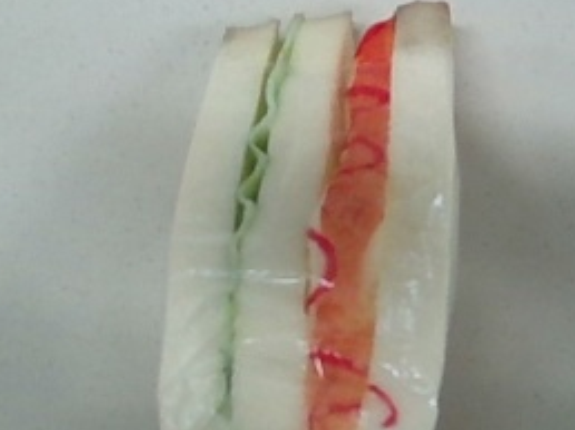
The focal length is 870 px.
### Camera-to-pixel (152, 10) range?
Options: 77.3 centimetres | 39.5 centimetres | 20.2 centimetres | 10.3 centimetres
20.2 centimetres

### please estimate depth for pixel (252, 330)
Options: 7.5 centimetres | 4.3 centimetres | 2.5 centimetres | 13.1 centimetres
13.1 centimetres

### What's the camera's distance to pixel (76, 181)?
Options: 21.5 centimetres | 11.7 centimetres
21.5 centimetres

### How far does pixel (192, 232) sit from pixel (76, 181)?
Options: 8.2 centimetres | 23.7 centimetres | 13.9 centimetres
8.2 centimetres

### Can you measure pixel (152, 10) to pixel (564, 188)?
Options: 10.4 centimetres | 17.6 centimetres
10.4 centimetres

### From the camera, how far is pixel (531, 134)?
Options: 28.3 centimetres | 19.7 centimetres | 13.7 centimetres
19.7 centimetres

